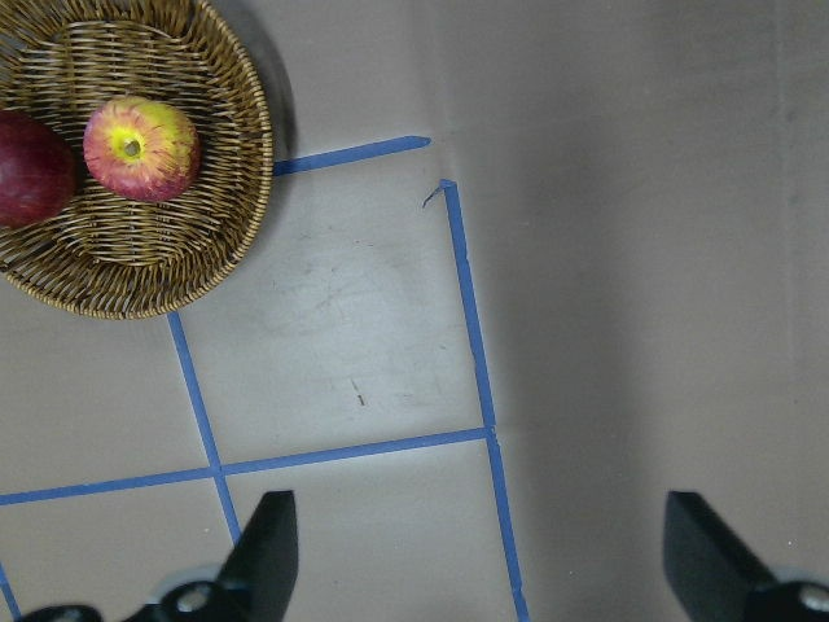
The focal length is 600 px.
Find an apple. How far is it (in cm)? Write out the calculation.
Location: (143, 149)
Edge pixels: (130, 198), (152, 101)
Apparent size = sqrt((152 - 130)^2 + (198 - 101)^2) = 99 px
Actual size ≈ 6.4 cm
Depth = focal length * actual size / apparent size = 600 * 6.4 / 99 = 38.8 cm
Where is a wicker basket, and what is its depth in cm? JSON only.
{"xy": [117, 258], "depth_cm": 46.3}
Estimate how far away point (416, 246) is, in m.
0.455
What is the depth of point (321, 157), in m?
0.443
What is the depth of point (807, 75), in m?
0.411
